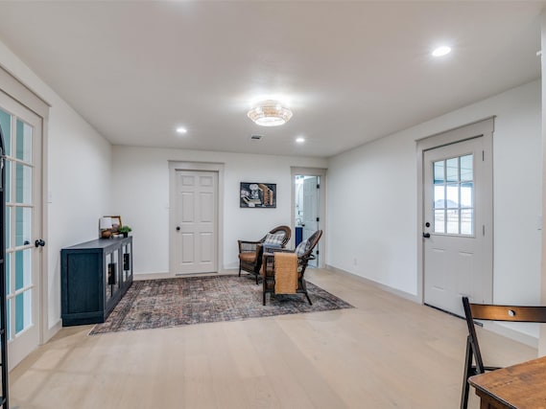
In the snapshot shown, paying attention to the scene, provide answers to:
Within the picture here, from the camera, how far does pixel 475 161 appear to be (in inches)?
125

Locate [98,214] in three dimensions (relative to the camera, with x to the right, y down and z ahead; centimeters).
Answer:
(-259, 14, 431)

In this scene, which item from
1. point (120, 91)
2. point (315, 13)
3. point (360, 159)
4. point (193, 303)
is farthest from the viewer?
point (360, 159)

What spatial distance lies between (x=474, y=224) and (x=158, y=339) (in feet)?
11.4

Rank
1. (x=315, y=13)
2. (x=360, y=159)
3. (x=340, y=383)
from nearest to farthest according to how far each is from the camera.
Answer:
(x=315, y=13)
(x=340, y=383)
(x=360, y=159)

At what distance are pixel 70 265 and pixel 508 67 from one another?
443cm

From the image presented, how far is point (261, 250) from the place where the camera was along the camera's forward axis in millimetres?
4896

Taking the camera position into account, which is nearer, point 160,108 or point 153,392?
point 153,392

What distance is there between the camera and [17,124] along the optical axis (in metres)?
2.34

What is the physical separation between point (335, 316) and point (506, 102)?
112 inches

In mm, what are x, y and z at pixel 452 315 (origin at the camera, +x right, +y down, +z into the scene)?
(2098, 1301, 3380)

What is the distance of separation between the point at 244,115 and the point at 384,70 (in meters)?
1.70

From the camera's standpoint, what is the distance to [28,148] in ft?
8.23

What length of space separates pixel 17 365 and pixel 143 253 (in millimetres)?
2988

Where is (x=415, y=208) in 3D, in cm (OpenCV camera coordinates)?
(193, 5, 391)

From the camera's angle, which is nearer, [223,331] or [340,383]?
[340,383]

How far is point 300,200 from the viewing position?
7.35 m

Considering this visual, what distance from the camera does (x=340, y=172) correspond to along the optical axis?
5.81 meters

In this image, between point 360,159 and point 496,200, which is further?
point 360,159

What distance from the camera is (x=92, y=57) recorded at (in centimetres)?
221

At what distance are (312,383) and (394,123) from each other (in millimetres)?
3246

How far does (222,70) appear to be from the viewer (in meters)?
2.39

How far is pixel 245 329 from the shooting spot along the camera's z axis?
3.01 meters
